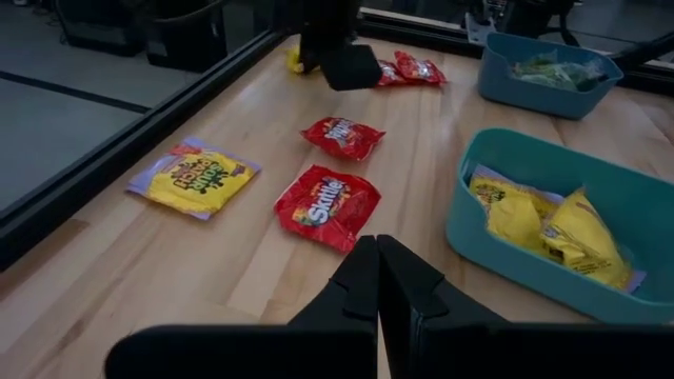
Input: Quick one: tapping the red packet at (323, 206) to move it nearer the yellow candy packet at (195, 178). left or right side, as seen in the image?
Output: right
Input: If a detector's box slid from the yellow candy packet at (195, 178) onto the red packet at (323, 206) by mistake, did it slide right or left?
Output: right
